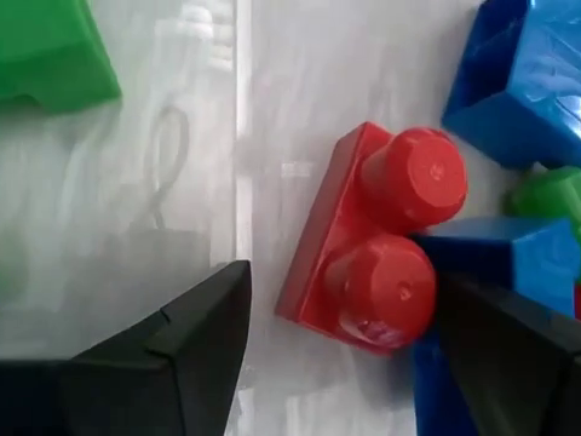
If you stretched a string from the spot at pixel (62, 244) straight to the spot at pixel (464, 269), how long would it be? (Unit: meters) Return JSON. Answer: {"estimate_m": 0.107}
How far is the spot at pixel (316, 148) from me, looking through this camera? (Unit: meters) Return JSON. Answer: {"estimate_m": 0.135}
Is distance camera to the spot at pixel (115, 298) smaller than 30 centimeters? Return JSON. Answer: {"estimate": true}
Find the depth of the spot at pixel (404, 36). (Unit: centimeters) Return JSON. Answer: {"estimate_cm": 15.5}
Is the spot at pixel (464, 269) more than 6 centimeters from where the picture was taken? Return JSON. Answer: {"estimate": true}
